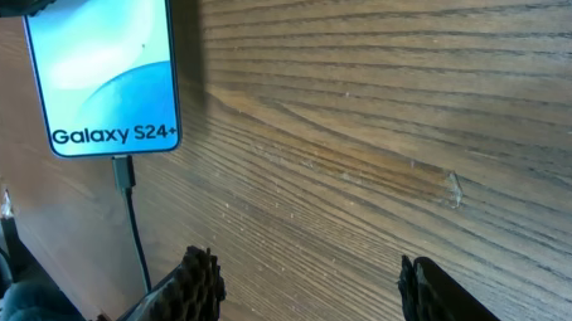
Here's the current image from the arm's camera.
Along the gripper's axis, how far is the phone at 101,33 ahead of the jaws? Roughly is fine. Something like 0.16m.
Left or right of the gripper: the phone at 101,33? Left!
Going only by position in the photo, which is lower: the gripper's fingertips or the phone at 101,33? In the photo, the gripper's fingertips appear lower than the phone at 101,33.
